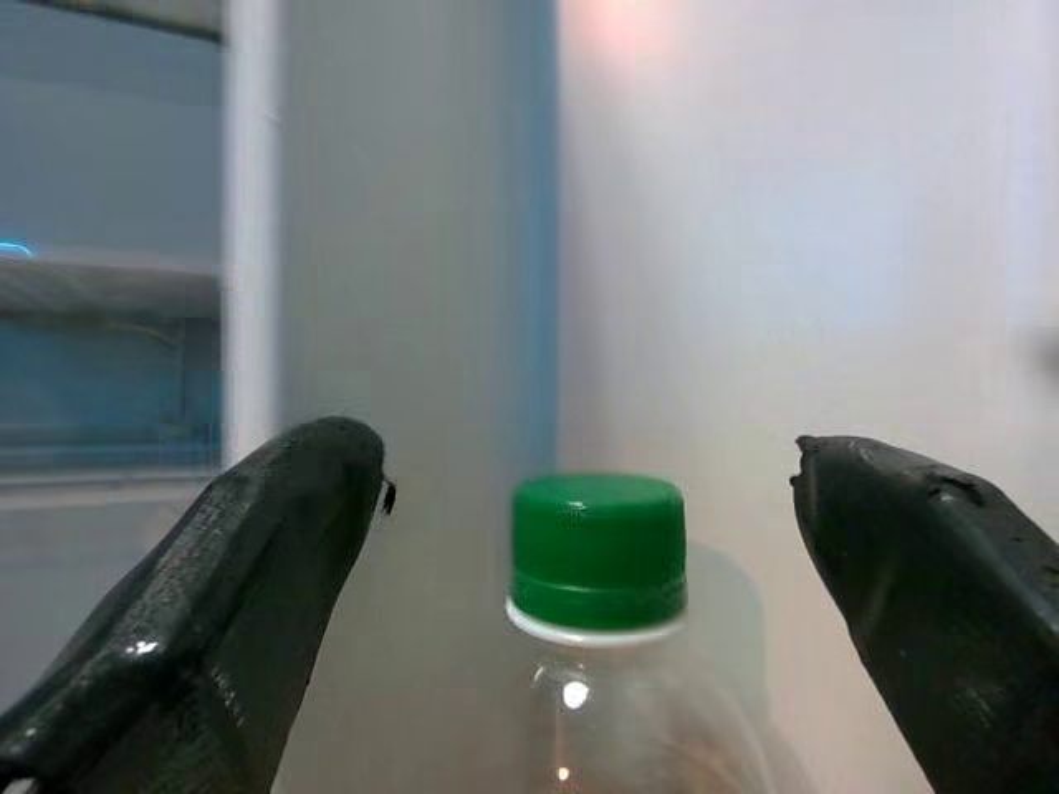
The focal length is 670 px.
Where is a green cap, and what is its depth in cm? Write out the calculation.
Position in the image: (596, 550)
Edges: (512, 552), (685, 552)
Size in pixels = 685 - 512 = 173 px
Physical size ≈ 2.4 cm
Distance from the camera = focal length · physical size / size in pixels = 670 · 2.4 / 173 = 9.3 cm
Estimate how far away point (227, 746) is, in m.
0.063
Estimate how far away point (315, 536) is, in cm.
7.8
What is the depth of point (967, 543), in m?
0.067
